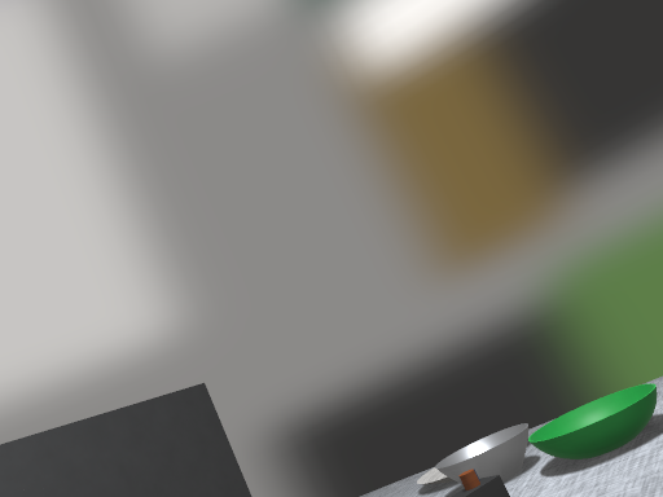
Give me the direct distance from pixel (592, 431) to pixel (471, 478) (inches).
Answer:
6.7
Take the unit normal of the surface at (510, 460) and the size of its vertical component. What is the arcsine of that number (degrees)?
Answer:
38
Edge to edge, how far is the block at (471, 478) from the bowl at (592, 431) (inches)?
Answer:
2.7
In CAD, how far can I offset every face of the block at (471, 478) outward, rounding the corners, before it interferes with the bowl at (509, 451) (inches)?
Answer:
2.5
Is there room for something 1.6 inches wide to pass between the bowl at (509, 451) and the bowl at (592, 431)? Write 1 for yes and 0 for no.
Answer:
0
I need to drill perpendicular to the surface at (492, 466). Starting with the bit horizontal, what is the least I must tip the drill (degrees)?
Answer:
37
